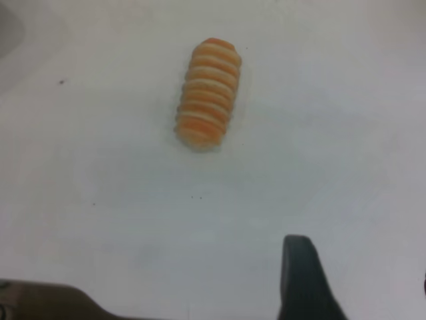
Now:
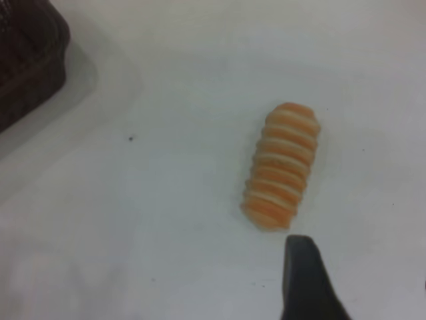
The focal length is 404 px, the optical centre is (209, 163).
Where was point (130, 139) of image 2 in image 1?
[61, 82]
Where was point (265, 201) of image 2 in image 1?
[196, 119]
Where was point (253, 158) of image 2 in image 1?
[183, 86]
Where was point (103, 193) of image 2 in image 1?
[35, 132]
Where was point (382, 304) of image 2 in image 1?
[305, 202]
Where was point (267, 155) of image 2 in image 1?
[195, 80]
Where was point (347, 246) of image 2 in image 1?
[272, 158]
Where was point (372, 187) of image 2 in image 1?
[290, 108]
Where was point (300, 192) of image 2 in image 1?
[228, 112]
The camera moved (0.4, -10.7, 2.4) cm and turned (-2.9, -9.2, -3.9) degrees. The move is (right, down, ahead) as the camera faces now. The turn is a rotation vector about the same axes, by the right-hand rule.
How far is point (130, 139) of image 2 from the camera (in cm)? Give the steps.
In image 1: (61, 82)
Lens distortion: small
With the camera's turn undone = (61, 82) rotated by (2.9, 9.2, 3.9) degrees = (136, 57)
Shift in y = 57 - 139 = -82 px
Pixels from centre = 57 - 163 = -106 px
Depth = (focal length · move down - pixels from centre · move ahead) / shift = (404 · (-10.7) - (-106) · 2.4) / (-82) = (-4322.8 - (-254.4)) / (-82) = -4068.4 / (-82) = 49.6 cm
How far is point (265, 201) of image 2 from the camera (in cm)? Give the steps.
In image 1: (196, 119)
Lens distortion: small
With the camera's turn undone = (196, 119) rotated by (2.9, 9.2, 3.9) degrees = (265, 99)
Shift in y = 99 - 201 = -102 px
Pixels from centre = 99 - 163 = -64 px
Depth = (focal length · move down - pixels from centre · move ahead) / shift = (404 · (-10.7) - (-64) · 2.4) / (-102) = (-4322.8 - (-153.6)) / (-102) = -4169.2 / (-102) = 40.9 cm
